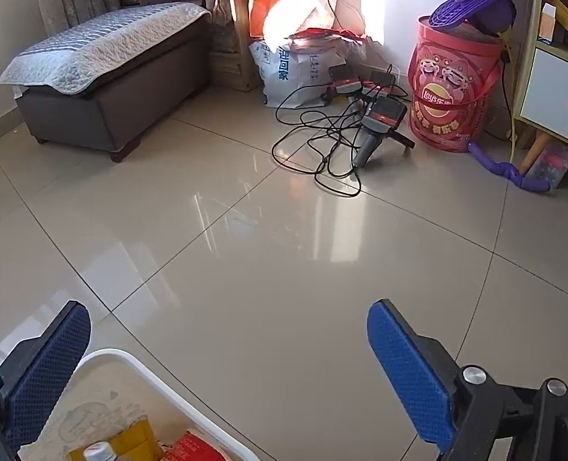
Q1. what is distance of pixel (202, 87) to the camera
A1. ~1210 mm

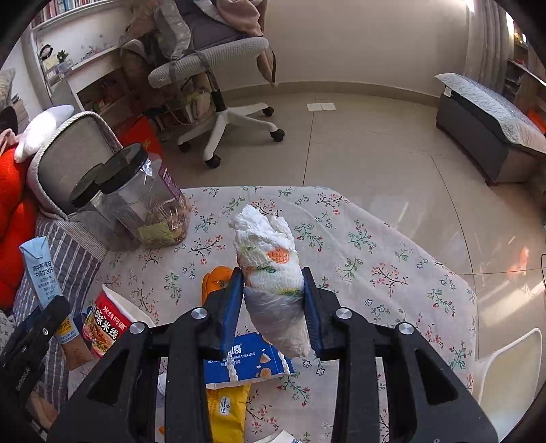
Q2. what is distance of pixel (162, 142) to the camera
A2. ~1231 mm

